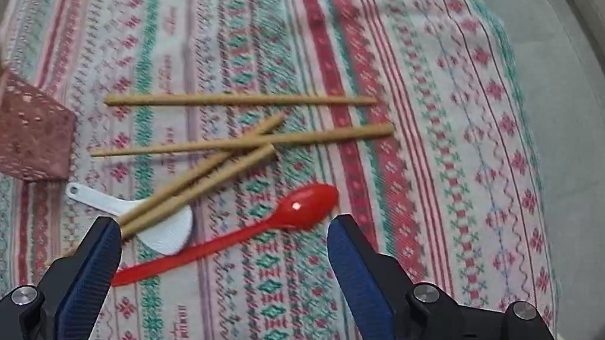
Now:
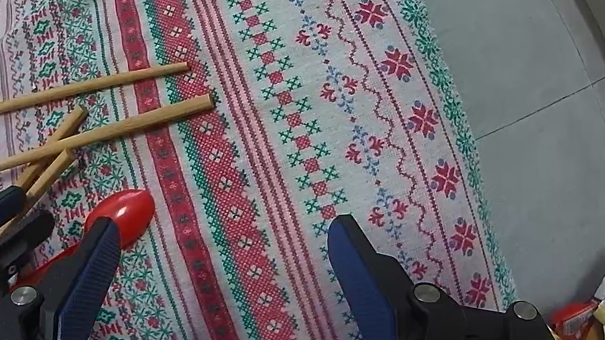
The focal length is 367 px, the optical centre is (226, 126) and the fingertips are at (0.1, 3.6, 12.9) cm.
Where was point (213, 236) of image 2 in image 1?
[382, 224]
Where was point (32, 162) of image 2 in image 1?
[223, 150]
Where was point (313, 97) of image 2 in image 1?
[458, 137]
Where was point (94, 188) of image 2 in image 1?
[283, 179]
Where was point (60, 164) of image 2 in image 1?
[262, 154]
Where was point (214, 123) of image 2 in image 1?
[392, 144]
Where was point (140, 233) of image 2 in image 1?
[321, 218]
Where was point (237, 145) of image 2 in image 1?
[407, 162]
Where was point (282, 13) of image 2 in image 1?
[441, 79]
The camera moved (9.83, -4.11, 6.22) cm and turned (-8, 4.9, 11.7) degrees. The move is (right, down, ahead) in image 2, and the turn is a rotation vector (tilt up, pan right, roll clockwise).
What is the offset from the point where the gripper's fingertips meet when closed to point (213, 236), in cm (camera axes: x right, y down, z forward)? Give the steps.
Same point in image 1: (382, 224)
Lens distortion: too large to triangulate
Depth ≈ 17.3 cm
Right of the camera ≈ -0.6 cm
Down from the camera ≈ 5.4 cm
Offset = (right, down, depth) - fingertips = (-0.6, 5.4, 17.3) - (0.1, 3.6, 12.9) = (-0.7, 1.8, 4.4) cm
If I closed now, would that point be between the fingertips? no
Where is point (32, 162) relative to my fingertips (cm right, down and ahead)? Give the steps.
Same point in image 1: (223, 150)
Lens distortion: too large to triangulate
Depth ≈ 20.9 cm
Right of the camera ≈ -12.3 cm
Down from the camera ≈ 2.3 cm
Offset = (right, down, depth) - fingertips = (-12.3, 2.3, 20.9) - (0.1, 3.6, 12.9) = (-12.4, -1.3, 8.0) cm
If I closed now, would that point be between the fingertips? no
